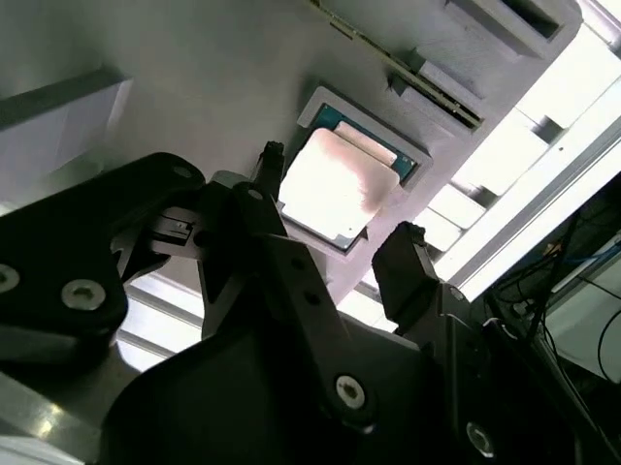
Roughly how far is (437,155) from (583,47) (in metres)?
0.07

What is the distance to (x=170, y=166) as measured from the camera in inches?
4.26

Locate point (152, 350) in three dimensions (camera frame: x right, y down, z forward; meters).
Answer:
(-0.105, 0.081, 0.259)

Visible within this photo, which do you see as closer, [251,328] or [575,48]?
[251,328]

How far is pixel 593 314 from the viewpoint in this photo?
112.0 centimetres

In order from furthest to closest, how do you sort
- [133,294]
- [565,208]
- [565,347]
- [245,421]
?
[565,347], [133,294], [565,208], [245,421]

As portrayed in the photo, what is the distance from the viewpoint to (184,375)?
6.2 cm

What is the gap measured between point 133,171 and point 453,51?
12.5 centimetres

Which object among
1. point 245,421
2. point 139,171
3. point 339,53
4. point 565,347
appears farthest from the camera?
point 565,347

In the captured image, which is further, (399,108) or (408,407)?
(399,108)

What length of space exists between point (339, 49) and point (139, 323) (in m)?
0.20

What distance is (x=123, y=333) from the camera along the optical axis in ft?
0.83

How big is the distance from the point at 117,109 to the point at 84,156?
0.03m

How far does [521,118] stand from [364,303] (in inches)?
4.99

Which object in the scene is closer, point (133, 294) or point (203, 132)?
point (203, 132)

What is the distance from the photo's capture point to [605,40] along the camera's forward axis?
0.497 feet

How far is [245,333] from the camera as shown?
7.5cm

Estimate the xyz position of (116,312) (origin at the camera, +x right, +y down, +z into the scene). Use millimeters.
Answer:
(-33, 14, 65)

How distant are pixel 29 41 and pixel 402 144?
0.518 feet

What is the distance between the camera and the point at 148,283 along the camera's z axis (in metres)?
0.23

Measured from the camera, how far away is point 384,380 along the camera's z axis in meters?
0.07

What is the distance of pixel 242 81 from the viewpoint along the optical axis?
0.522 feet

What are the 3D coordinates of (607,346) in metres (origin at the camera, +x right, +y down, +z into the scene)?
(0.935, 0.362, 1.189)
